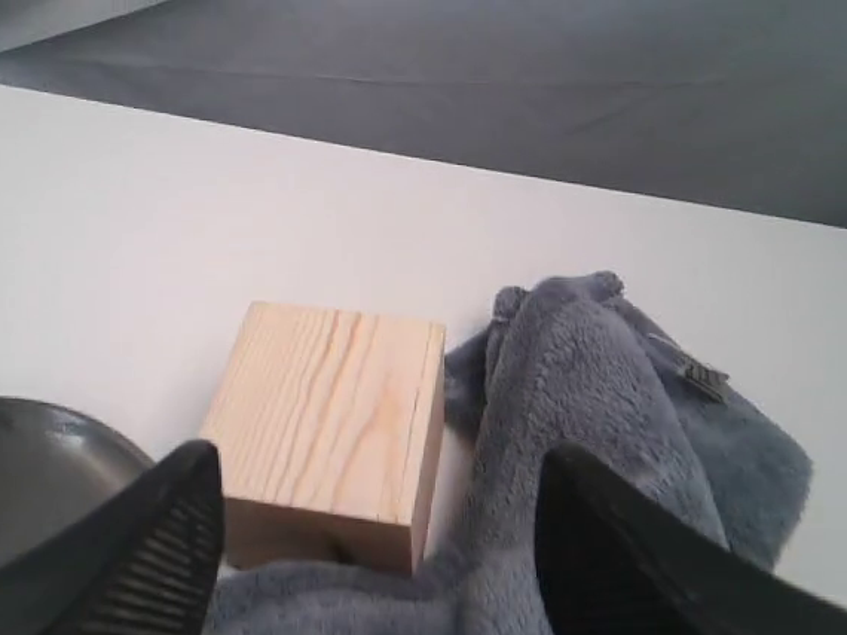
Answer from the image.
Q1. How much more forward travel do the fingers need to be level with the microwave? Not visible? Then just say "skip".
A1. skip

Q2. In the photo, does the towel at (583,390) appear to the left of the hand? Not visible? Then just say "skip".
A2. no

